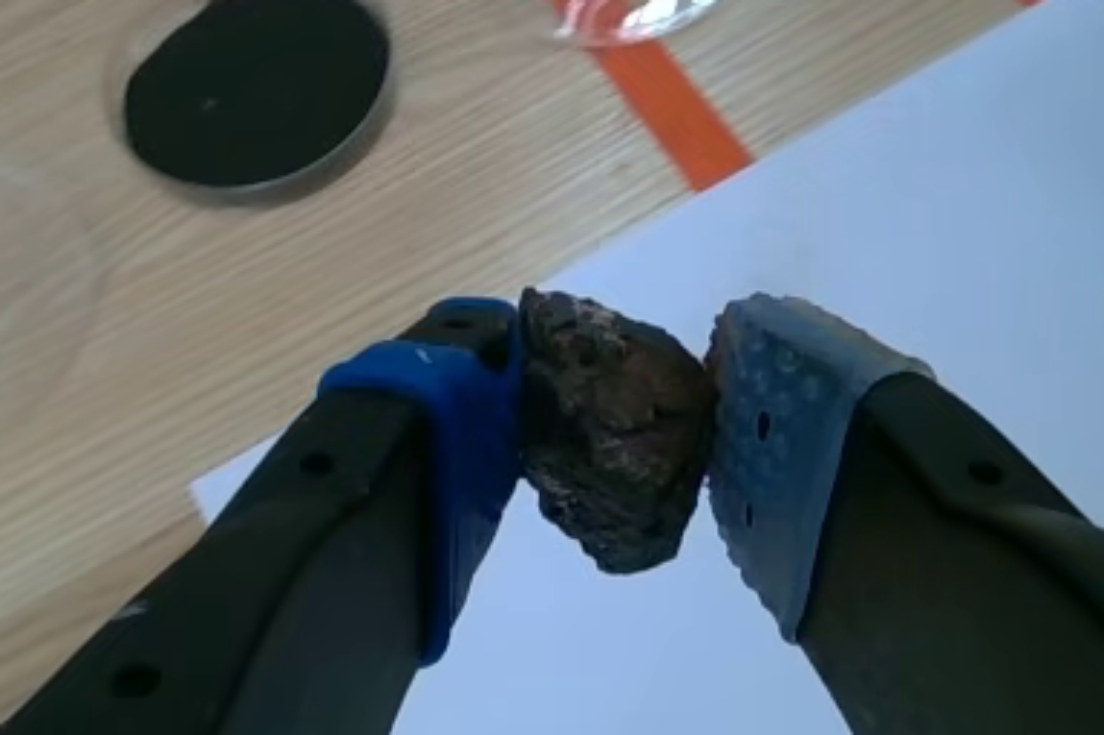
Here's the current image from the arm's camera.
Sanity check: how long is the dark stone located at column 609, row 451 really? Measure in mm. about 32 mm
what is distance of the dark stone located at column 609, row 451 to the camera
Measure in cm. about 12.9 cm
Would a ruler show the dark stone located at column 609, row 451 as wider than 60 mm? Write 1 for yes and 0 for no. 0
